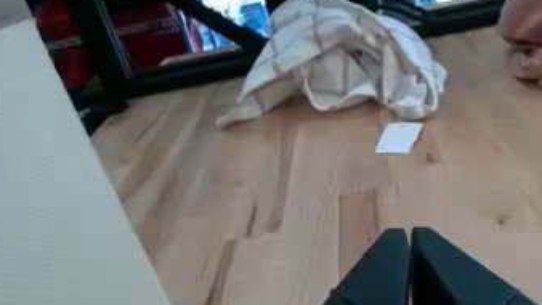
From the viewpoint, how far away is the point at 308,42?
0.561 m

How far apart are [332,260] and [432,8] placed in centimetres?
52.9

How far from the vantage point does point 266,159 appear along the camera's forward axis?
19.80 inches

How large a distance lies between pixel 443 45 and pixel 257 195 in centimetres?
36.5

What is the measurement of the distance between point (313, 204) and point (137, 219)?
0.160 meters

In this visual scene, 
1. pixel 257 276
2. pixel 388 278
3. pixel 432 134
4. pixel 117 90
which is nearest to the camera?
pixel 388 278

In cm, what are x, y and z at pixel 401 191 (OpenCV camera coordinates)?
(10.2, 3.0, 39.1)

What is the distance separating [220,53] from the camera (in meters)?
0.801

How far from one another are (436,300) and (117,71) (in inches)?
30.22

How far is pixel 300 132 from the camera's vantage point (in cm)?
53.7

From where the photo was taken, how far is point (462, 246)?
31.7cm

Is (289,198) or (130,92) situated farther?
(130,92)

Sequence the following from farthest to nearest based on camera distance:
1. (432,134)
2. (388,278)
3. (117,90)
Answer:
1. (117,90)
2. (432,134)
3. (388,278)

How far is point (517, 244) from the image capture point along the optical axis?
0.993 feet

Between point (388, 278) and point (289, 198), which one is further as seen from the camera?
point (289, 198)

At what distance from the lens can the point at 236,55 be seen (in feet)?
2.587

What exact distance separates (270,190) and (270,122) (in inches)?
5.69

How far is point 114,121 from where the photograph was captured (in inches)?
28.62

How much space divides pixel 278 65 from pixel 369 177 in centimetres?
19.7

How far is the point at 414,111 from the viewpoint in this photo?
0.486 m

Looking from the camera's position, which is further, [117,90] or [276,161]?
[117,90]

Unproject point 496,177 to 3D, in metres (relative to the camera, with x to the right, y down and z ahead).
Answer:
(0.171, 0.019, 0.371)

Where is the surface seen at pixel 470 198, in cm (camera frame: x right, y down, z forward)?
(14.5, 3.3, 35.7)
